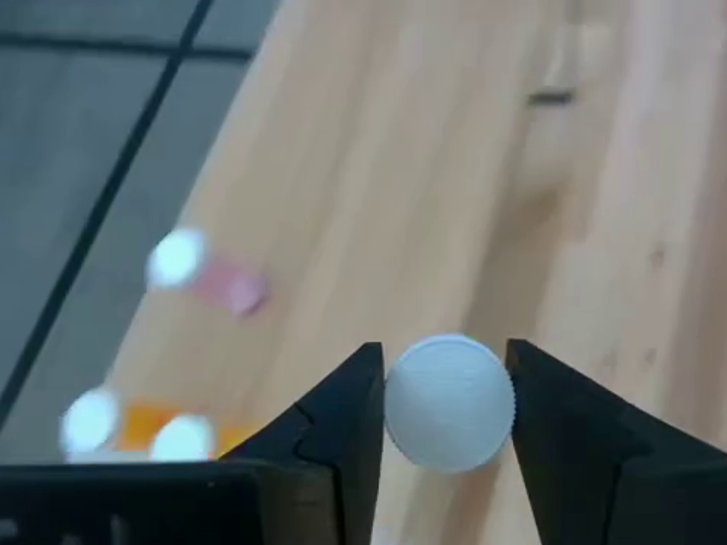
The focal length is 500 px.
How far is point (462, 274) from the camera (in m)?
0.249
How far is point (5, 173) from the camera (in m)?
1.926
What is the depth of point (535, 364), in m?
0.093
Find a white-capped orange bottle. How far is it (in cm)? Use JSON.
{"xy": [448, 400], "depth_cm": 9.4}
